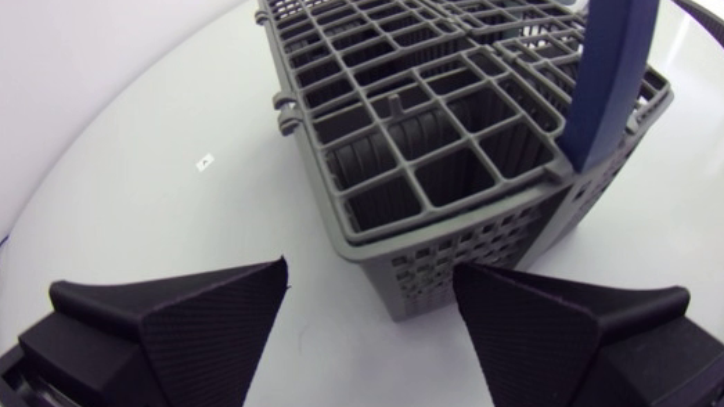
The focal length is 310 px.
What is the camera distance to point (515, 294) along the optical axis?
0.223ft

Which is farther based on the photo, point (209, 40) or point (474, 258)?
point (209, 40)

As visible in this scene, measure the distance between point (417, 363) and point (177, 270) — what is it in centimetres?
19.0

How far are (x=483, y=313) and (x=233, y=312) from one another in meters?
0.069

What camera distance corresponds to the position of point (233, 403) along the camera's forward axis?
0.213 ft

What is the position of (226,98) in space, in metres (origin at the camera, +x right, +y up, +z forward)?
(-0.157, 0.118, 0.323)

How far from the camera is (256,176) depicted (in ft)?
0.820

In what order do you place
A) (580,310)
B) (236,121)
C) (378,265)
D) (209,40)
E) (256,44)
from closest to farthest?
(580,310) → (378,265) → (236,121) → (256,44) → (209,40)

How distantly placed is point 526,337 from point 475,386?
0.110 metres

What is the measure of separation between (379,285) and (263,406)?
127 mm

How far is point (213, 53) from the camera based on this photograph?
1.315ft

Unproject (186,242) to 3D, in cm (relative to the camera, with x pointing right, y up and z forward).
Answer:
(-14.4, -3.4, 22.8)

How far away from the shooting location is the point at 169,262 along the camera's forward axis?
222mm

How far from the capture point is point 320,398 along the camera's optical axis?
0.155m

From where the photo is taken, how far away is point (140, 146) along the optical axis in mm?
317

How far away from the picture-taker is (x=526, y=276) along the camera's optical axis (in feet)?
0.241

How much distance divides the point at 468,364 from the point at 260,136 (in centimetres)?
24.8

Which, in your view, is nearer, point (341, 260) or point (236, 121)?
point (341, 260)

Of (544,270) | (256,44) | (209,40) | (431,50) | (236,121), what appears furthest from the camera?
(209,40)

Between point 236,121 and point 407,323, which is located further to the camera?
point 236,121

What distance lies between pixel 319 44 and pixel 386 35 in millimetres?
29

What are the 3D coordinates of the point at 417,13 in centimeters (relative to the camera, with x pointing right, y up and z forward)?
(2.5, 8.5, 12.0)

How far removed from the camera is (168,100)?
358mm
